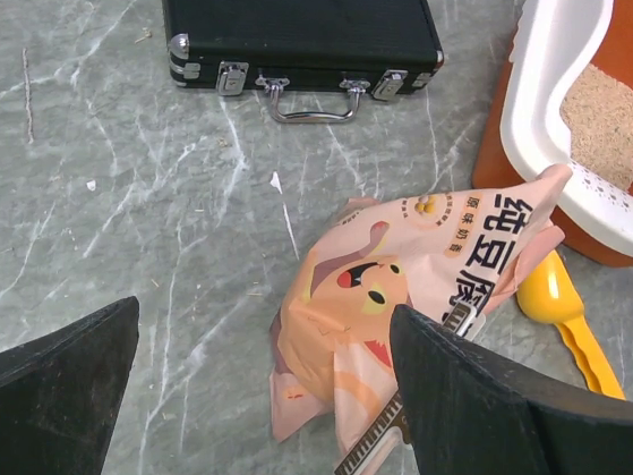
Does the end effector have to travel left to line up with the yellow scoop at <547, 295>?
No
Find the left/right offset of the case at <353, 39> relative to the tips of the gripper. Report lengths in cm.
Right by 7.7 centimeters
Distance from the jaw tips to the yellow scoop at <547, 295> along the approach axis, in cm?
Approx. 17.9 centimeters
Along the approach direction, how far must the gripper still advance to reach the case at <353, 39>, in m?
Approx. 0.387 meters
